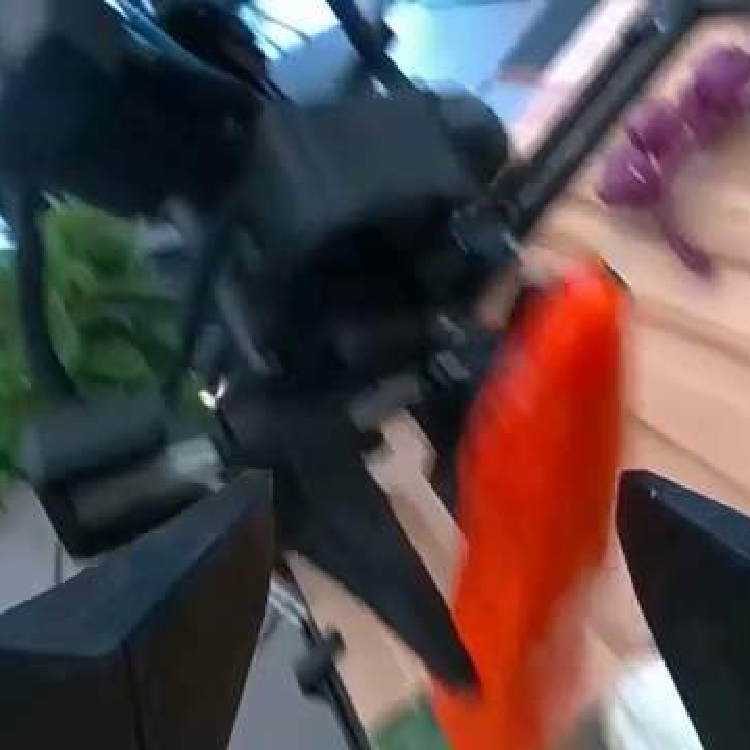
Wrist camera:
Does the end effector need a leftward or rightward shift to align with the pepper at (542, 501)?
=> Right.
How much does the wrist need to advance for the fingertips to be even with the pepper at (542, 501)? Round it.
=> Approx. 1 inch.
